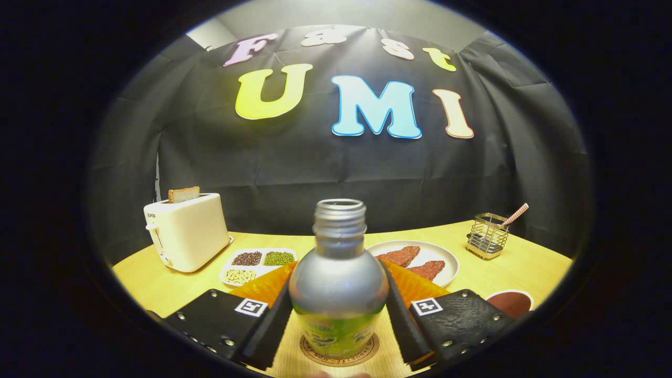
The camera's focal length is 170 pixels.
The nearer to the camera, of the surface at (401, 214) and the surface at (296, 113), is the surface at (296, 113).
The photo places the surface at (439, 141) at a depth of 0.595m.
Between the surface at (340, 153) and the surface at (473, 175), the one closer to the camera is the surface at (340, 153).
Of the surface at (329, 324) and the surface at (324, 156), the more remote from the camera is the surface at (324, 156).
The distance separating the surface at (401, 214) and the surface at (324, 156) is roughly 0.360m.
